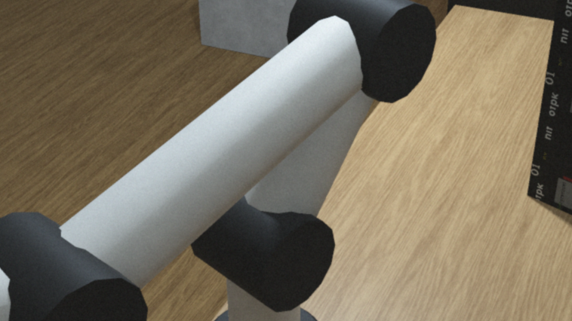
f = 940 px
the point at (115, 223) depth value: 0.516 meters.
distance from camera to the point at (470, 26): 1.329 meters.
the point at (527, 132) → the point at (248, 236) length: 0.525 meters.
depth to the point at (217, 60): 2.676 meters.
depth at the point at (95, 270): 0.481 meters.
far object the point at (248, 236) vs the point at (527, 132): The point at (527, 132).
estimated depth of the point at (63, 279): 0.469 meters.
